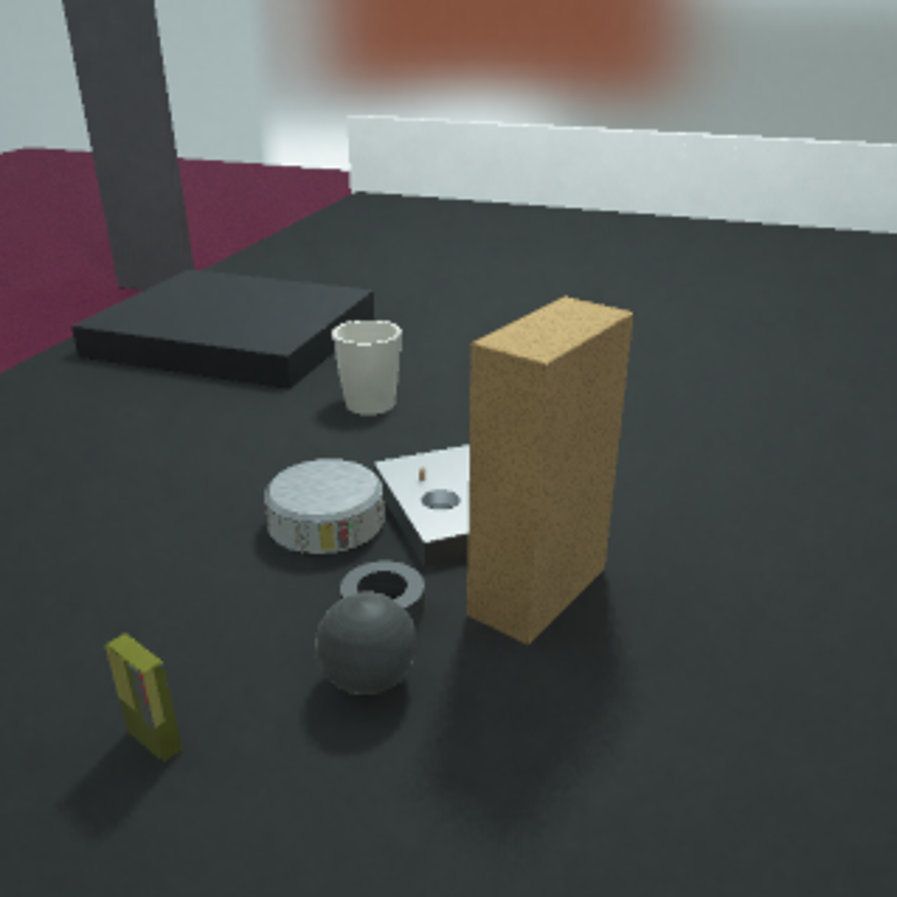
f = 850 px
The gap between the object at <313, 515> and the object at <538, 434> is 102 millimeters.
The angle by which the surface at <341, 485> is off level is 0°.
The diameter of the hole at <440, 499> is 29 millimeters.
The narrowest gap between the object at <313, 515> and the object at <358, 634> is 97 millimeters.
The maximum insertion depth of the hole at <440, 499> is 13 millimeters.
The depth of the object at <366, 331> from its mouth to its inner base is 66 millimeters.
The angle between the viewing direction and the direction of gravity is 61°.
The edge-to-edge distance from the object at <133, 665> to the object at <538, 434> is 186 millimeters.
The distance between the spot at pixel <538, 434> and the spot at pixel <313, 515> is 201 millimeters.
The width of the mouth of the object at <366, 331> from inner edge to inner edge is 57 millimeters.
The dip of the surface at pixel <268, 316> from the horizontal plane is 0°.
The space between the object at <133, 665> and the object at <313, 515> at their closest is 163 millimeters.
